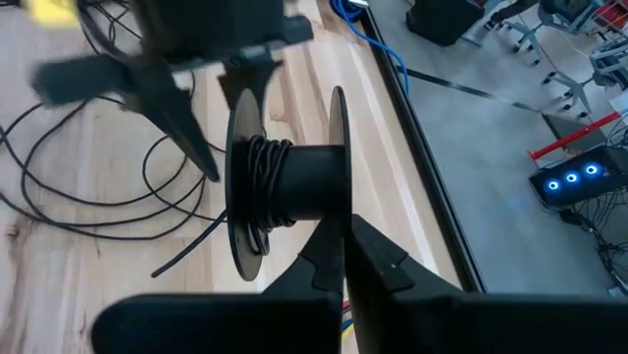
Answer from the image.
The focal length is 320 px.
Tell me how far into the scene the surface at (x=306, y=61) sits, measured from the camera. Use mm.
Around 471 millimetres.
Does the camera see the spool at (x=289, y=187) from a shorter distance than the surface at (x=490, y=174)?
Yes.
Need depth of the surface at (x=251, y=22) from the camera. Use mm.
Around 175 millimetres.
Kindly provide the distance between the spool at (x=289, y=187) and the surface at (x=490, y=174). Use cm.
Around 242.7 centimetres.
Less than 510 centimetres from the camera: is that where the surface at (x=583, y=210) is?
Yes.
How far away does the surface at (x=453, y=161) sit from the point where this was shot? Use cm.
Around 205.0 centimetres.
